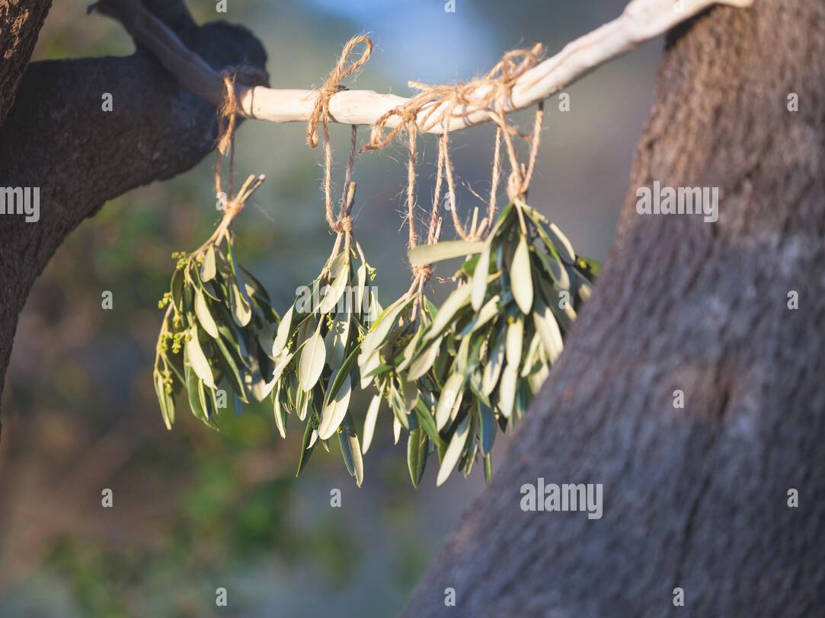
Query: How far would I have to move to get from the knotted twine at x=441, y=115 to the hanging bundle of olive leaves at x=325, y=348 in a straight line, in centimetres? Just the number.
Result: 18.2
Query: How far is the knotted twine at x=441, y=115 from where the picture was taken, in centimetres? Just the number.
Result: 91.3
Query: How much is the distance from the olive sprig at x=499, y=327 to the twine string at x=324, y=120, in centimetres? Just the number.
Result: 22.3
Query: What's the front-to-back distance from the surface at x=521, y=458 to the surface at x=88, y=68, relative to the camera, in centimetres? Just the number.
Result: 28.0
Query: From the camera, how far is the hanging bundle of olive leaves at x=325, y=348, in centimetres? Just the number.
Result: 96.7
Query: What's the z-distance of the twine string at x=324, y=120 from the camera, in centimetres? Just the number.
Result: 97.7
